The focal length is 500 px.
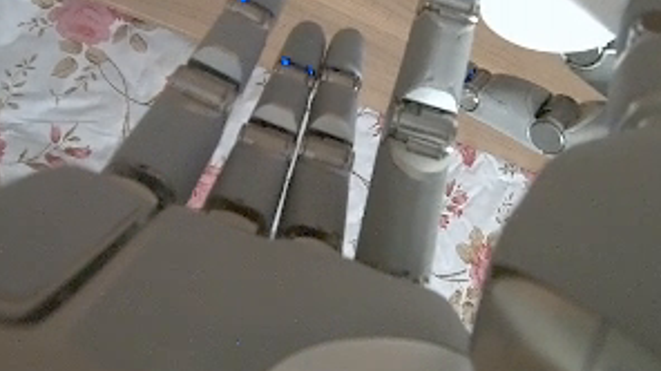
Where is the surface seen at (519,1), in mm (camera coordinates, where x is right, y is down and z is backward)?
(55, -49, -136)

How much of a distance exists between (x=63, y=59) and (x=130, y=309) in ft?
1.743

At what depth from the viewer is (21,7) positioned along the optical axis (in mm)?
502

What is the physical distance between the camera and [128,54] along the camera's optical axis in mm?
531

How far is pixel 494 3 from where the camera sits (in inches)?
5.53

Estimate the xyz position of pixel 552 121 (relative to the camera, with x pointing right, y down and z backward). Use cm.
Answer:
(9.4, -2.5, -20.3)

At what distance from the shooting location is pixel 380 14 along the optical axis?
0.405 m

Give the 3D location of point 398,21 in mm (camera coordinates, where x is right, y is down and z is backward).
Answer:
(59, -130, -407)

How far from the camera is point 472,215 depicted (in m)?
0.619

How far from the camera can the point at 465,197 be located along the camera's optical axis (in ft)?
2.026

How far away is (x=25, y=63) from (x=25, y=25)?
0.037 meters

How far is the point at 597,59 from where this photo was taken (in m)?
0.175

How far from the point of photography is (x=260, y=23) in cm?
13.2

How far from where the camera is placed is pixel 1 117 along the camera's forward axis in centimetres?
49.2
